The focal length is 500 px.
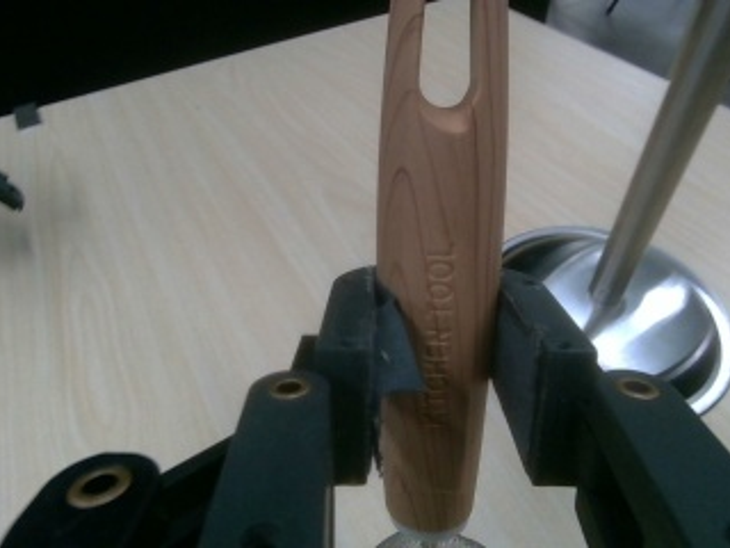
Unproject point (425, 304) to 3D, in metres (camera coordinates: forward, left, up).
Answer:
(0.090, -0.011, -0.006)

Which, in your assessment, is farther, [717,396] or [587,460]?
[717,396]

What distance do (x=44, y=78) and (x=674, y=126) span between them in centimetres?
71.4

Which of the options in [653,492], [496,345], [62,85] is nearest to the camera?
[653,492]

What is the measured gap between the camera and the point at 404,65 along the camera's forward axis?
8.3 cm

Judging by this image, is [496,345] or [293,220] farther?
[293,220]

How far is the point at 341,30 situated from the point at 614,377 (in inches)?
22.68

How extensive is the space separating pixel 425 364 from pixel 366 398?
20 millimetres

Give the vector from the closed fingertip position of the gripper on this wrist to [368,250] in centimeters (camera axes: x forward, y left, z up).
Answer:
(21.6, 1.1, 2.2)

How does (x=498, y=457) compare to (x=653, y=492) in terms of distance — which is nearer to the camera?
(x=653, y=492)

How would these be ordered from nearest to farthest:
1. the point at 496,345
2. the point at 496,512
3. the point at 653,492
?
the point at 653,492, the point at 496,345, the point at 496,512

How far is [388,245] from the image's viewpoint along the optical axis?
0.090 meters

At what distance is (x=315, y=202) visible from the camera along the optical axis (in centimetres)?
36.4

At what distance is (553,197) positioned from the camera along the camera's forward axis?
351 millimetres

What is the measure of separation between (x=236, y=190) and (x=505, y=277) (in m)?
0.312

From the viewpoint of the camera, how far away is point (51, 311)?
31.0 centimetres

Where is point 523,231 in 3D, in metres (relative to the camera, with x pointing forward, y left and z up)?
(0.331, -0.107, 0.029)

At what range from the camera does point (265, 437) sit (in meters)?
0.061

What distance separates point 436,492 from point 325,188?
0.294 metres

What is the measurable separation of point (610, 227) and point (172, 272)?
29.2 cm

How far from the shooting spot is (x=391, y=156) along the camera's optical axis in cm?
8.7

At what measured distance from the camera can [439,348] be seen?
9.1cm

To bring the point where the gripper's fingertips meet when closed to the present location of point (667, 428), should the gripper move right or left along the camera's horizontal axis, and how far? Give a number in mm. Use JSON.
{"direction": "right", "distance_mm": 24}

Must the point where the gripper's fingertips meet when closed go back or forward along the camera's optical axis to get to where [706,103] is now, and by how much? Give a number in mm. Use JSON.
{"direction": "forward", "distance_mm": 65}

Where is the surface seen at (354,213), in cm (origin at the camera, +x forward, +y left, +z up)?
(35.3, 0.7, 4.3)

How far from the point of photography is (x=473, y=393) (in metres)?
0.095

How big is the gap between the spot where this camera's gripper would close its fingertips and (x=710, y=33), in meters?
0.145
